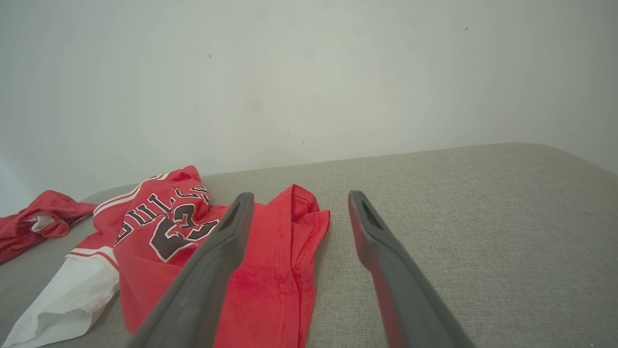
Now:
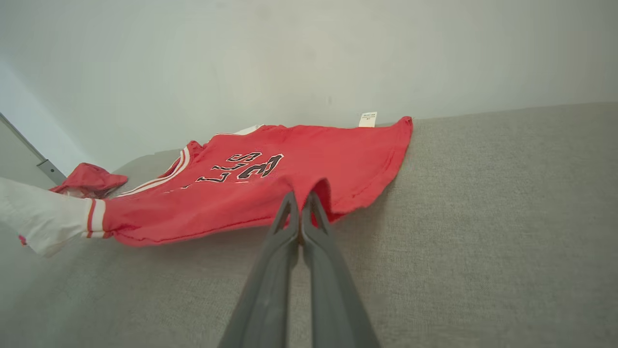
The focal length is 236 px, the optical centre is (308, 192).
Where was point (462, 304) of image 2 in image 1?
[442, 268]
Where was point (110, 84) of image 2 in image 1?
[76, 115]
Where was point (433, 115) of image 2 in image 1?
[388, 153]
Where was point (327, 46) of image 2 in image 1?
[303, 96]
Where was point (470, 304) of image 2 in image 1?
[448, 267]
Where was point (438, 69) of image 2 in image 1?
[390, 118]
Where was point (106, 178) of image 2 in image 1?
[77, 206]
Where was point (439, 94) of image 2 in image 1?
[392, 137]
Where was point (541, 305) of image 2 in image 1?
[493, 261]
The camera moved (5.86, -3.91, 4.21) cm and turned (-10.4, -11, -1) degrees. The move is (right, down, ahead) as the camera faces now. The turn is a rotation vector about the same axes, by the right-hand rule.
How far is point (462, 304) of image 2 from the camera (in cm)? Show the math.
In image 1: (442, 268)
Lens distortion: small
Without the rotation = (442, 268) rotated by (10.4, 11, 1) degrees = (501, 233)
Parallax in y = 233 − 304 = -71 px
Pixels from centre = 233 − 192 = 41 px
Depth = (focal length × move down − pixels from centre × move ahead) / parallax = (236 × (-3.91) − 41 × 4.21) / (-71) = (-922.76 − 172.61) / (-71) = -1095.37 / (-71) = 15.4 cm
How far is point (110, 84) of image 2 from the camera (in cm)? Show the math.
In image 1: (76, 115)
Lens distortion: too large to triangulate
Depth by eye ≈ 71.6 cm
